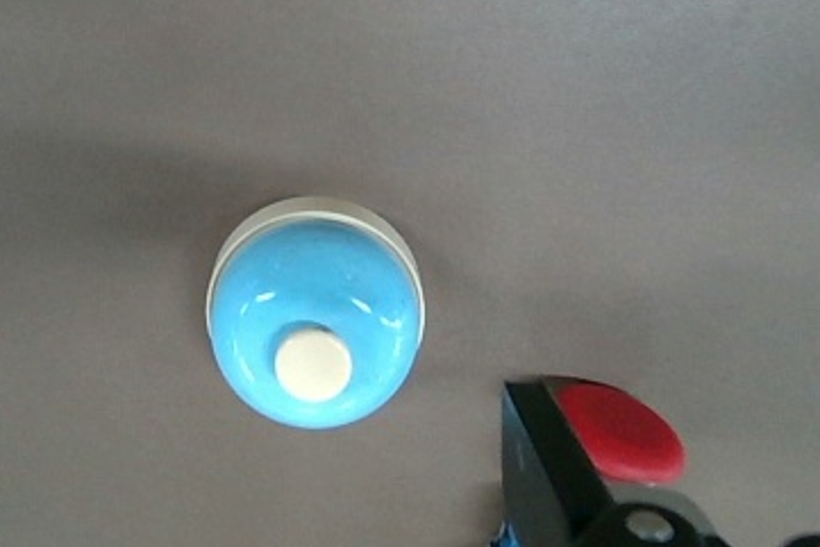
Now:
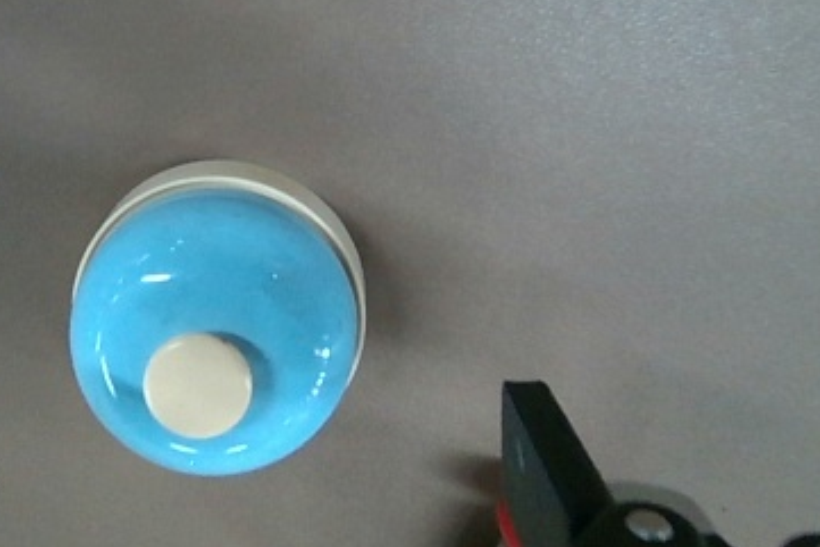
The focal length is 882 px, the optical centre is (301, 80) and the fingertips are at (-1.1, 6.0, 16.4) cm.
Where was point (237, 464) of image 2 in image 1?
[349, 415]
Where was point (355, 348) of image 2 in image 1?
[419, 316]
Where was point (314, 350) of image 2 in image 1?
[389, 324]
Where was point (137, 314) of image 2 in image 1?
[259, 321]
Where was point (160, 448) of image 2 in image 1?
[292, 412]
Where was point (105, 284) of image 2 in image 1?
[232, 305]
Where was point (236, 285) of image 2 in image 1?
[324, 291]
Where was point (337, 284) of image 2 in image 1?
[396, 273]
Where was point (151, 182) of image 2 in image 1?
[247, 223]
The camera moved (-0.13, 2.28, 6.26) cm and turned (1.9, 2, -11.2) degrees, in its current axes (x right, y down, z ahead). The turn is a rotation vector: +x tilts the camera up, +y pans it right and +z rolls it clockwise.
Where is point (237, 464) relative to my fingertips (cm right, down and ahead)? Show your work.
Same point in image 1: (349, 415)
Lens distortion: small, but the point shifts too little to triangulate reliably
Depth ~ 16.6 cm
Right of the camera = (x - centre x) * depth / focal length = (237 - 301) * 16.6 / 882 = -1.2 cm
Down from the camera = (y - centre y) * depth / focal length = (464 - 80) * 16.6 / 882 = 7.2 cm
Offset = (right, down, depth) - fingertips = (-1.2, 7.2, 16.6) - (-1.1, 6.0, 16.4) = (-0.1, 1.2, 0.2) cm
Between the fingers? maybe
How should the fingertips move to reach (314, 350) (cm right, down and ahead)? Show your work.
Same point in image 1: (389, 324)
Lens distortion: small
Corrected for the turn = (389, 324) rotated by (-1.9, -2, 11.2) degrees = (307, 365)
Parallax in y = 365 - 350 = 15 px
Pixels from centre = 365 - 80 = 285 px
Depth = (focal length * move down - pixels from centre * move ahead) / parallax = (882 * 2.28 - 285 * 6.26) / 15 = (2010.96 - 1784.1) / 15 = 226.86 / 15 = 15.1 cm
Right of the camera = (x - centre x) * depth / focal length = (314 - 301) * 15.1 / 882 = 0.2 cm
Down from the camera = (y - centre y) * depth / focal length = (350 - 80) * 15.1 / 882 = 4.6 cm
Offset = (right, down, depth) - fingertips = (0.2, 4.6, 15.1) - (-1.1, 6.0, 16.4) = (1.3, -1.4, -1.3) cm
Between the fingers? maybe
